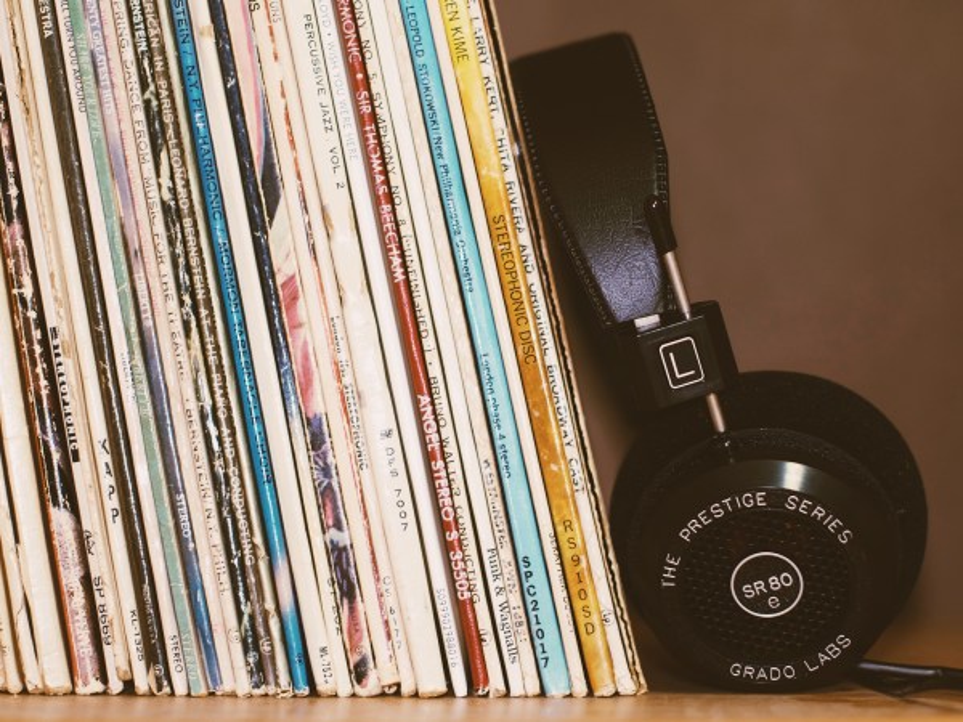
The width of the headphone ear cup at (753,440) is 7.4 cm.
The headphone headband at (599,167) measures 3.3 cm across.
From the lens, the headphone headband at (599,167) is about 35.6 cm away.
